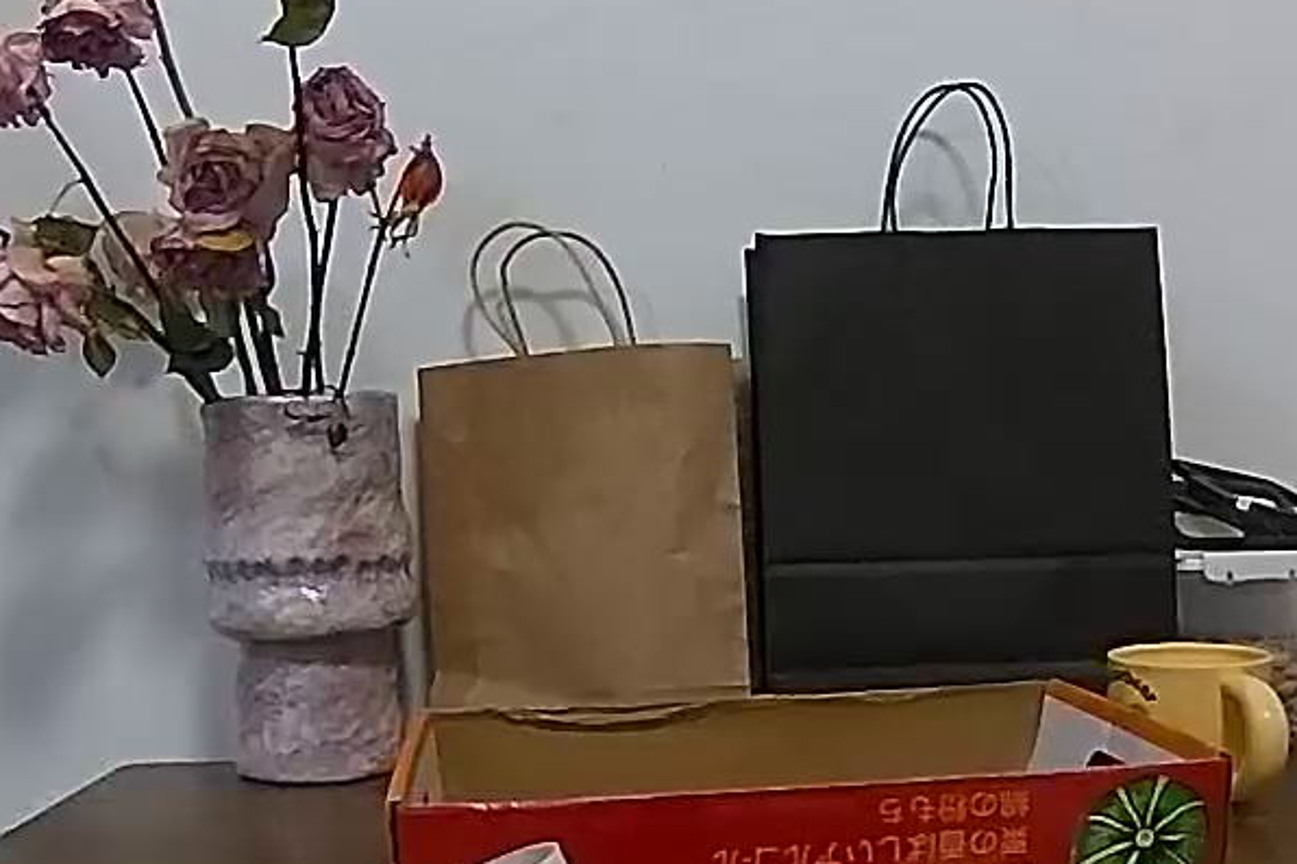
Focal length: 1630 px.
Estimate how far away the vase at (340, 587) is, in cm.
102.1
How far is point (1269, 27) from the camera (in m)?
1.002
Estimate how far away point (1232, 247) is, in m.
1.023
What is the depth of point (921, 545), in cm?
95.6
